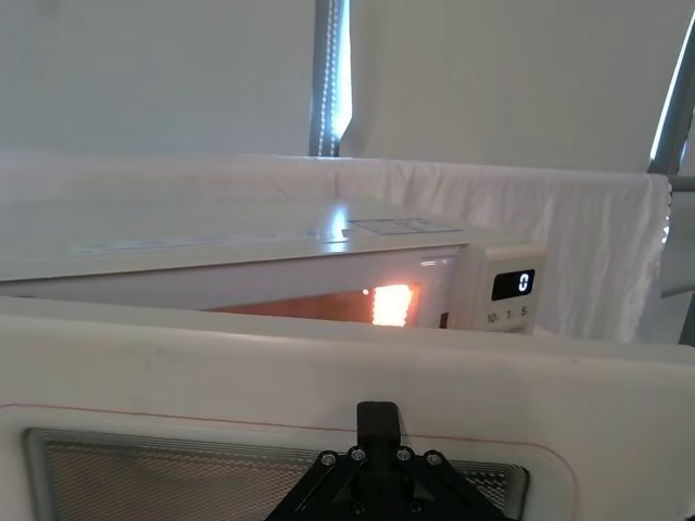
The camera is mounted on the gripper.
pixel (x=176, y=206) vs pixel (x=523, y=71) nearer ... Pixel (x=176, y=206)
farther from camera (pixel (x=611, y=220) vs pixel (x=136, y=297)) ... Pixel (x=611, y=220)
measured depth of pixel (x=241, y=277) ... 10.5 inches
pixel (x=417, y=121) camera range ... 36.8 inches
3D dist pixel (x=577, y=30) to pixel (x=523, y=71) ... 6.7 inches
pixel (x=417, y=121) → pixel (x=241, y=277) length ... 30.2 inches
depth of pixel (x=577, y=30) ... 39.6 inches
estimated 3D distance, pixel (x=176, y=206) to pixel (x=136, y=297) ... 9.4 inches
